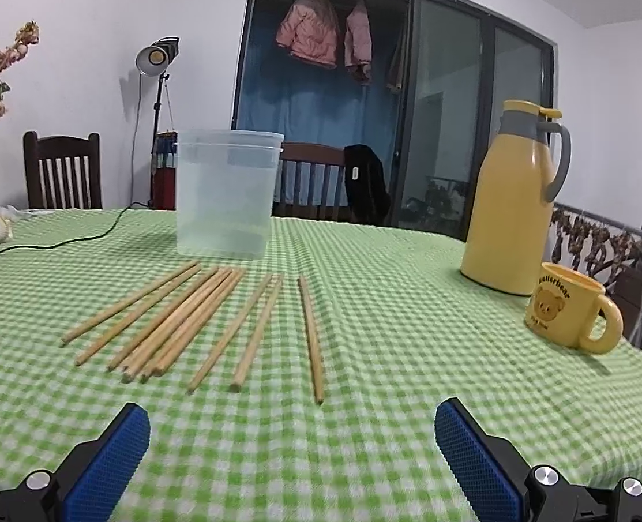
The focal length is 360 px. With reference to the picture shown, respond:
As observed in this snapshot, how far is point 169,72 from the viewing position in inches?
68.36

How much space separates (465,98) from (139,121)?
2156 mm

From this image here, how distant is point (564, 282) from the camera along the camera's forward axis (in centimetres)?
33.8

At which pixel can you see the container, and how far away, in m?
(228, 191), 0.464 m

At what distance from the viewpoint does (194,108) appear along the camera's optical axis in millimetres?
1871

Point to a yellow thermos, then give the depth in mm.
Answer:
(509, 197), 491 mm

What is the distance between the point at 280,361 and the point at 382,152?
3375 millimetres

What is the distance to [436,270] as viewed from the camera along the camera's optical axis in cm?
57.6

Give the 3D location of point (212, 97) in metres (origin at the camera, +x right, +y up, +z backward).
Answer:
(-0.623, 0.997, -1.907)

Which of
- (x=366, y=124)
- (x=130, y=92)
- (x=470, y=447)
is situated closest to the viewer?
(x=470, y=447)

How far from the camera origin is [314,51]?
8.402ft

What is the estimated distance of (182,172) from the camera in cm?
45.2

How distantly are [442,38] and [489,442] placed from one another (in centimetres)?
274.9

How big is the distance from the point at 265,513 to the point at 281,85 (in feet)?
11.421

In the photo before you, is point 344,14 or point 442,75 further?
point 344,14

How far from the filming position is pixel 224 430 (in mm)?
174

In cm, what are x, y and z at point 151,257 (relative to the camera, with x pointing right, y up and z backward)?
(-23.2, 0.9, -45.2)

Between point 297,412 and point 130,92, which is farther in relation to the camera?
point 130,92

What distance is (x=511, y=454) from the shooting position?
0.073 m
